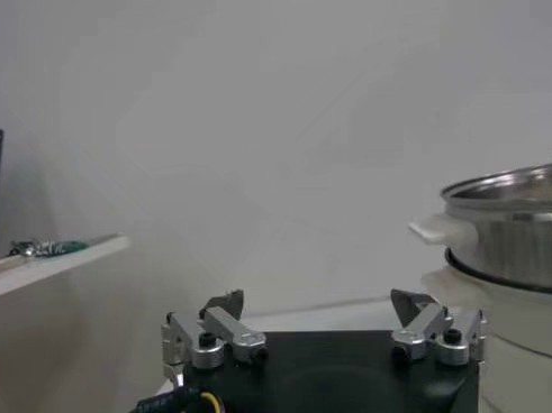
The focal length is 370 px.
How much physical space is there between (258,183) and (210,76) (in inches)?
8.48

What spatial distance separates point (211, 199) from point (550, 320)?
57.9 centimetres

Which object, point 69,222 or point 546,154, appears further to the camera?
point 69,222

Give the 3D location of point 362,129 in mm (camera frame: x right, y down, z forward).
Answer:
(156, -138, 657)

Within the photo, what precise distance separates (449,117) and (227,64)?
0.41 m

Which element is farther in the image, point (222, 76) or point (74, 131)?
point (74, 131)

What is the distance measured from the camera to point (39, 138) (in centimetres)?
78.1

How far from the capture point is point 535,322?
282 mm

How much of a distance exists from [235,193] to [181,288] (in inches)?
9.18

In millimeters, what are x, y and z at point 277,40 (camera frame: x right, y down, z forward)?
(3, -296, 663)

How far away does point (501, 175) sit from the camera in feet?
1.51

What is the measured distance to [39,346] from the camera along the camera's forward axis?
85.6 cm

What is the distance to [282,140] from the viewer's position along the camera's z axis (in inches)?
27.06

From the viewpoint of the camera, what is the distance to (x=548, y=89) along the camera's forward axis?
58.7cm

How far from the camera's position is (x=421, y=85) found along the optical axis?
0.63 meters

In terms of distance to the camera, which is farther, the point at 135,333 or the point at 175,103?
the point at 135,333

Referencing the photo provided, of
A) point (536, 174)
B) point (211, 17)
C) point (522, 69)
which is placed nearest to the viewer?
point (536, 174)

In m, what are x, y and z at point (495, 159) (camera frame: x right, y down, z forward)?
(0.383, -0.082, 0.621)

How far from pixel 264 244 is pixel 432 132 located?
1.216 ft

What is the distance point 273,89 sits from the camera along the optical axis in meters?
0.68

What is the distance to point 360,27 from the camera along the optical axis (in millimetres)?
633

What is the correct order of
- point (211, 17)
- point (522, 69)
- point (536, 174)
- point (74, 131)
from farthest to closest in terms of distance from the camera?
point (74, 131) → point (211, 17) → point (522, 69) → point (536, 174)

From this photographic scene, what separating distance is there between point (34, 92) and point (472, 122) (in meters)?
0.84
